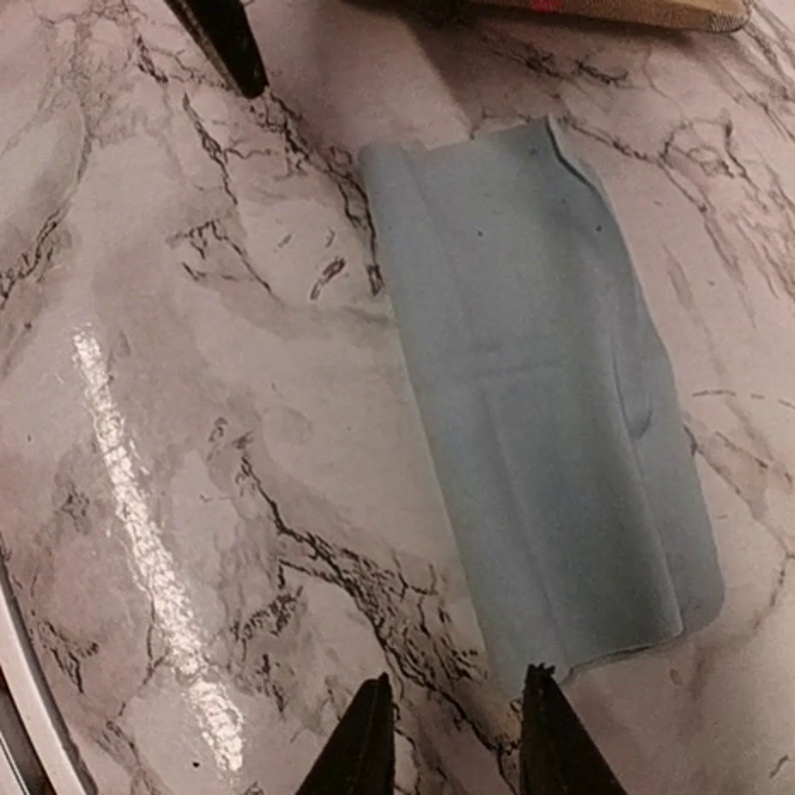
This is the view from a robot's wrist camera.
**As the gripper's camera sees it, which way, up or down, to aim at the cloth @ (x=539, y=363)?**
up

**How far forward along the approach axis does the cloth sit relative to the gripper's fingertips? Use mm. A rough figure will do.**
approx. 68 millimeters

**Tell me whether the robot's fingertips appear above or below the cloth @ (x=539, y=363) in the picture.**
below

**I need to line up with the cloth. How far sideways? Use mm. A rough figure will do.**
right 20 millimeters

